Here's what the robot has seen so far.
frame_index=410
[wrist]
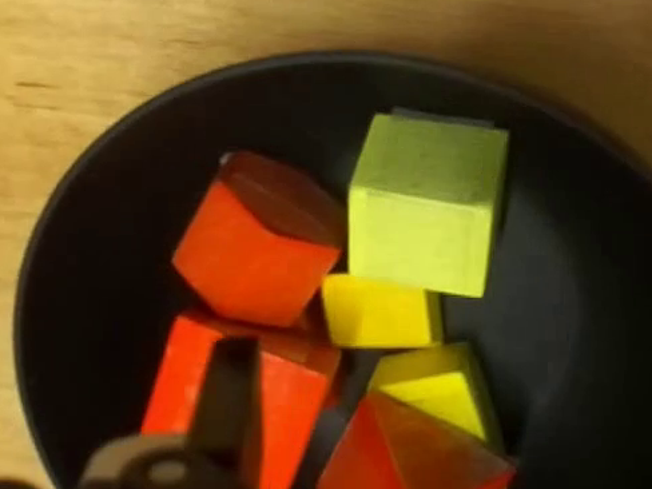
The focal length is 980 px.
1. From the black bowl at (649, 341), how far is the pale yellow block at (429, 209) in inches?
2.7
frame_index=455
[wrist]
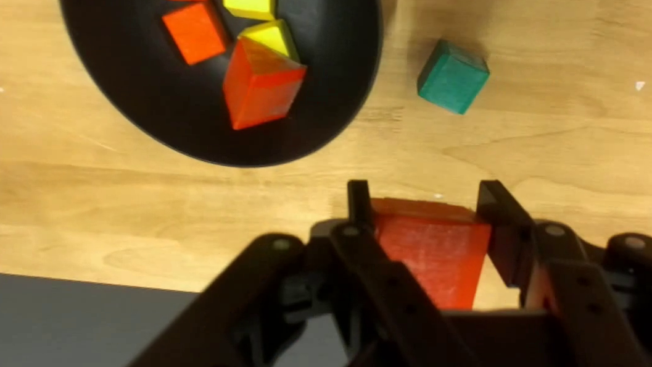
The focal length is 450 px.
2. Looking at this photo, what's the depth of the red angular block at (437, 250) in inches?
6.0
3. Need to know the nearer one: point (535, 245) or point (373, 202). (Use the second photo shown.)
point (535, 245)
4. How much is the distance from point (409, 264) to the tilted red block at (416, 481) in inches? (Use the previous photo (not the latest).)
2.1
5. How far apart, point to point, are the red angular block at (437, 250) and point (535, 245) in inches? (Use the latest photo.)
1.5
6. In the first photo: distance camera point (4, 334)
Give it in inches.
12.5
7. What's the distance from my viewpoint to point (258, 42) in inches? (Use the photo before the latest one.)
10.1
